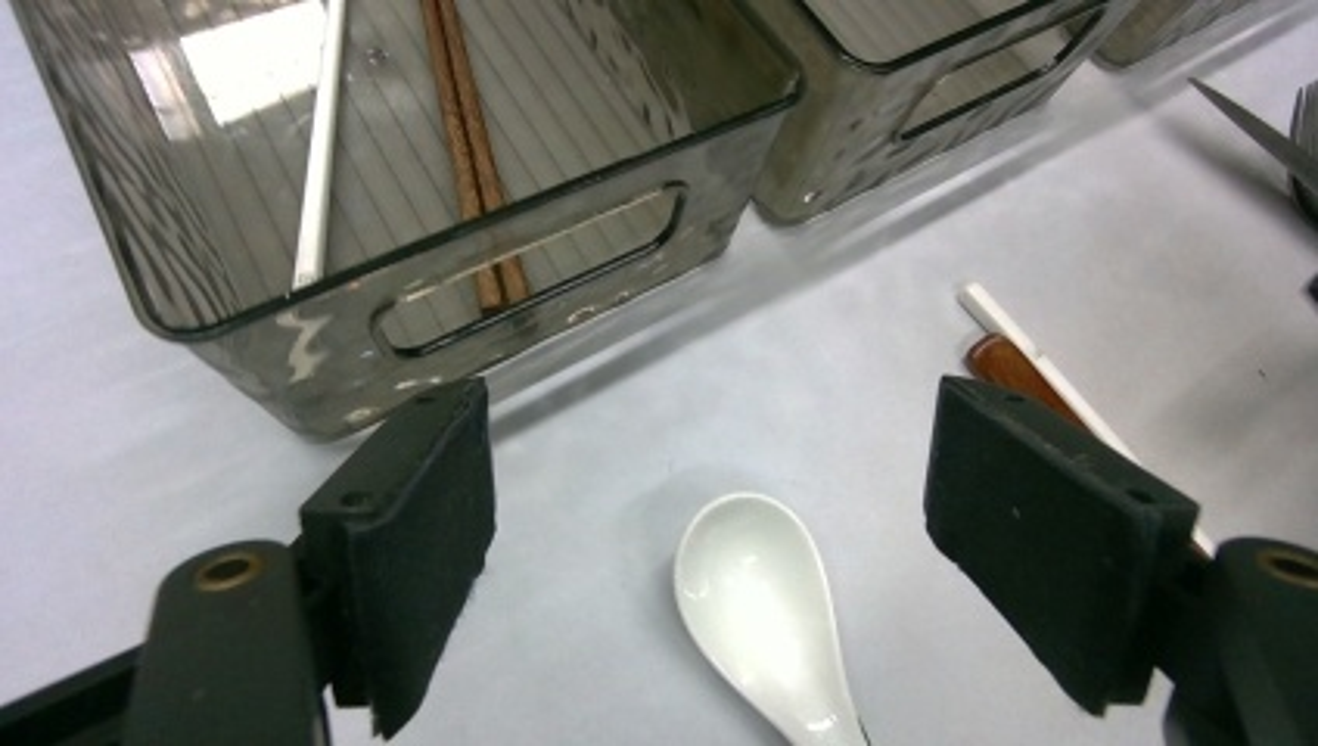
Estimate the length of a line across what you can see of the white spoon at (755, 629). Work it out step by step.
True size ≈ 3.9 cm
Edge pixels: (699, 643), (835, 610)
Apparent size = √((835 − 699)² + (643 − 610)²) = 140 px
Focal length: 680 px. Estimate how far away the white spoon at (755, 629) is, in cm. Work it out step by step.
Depth = focal length × true size / apparent size = 680 × 3.9 / 140 = 18.9 cm
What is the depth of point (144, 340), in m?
0.199
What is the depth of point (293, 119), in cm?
22.9
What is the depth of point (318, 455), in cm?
19.3
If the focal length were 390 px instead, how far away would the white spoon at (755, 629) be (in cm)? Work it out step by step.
Depth = focal length × true size / apparent size = 390 × 3.9 / 140 = 10.9 cm
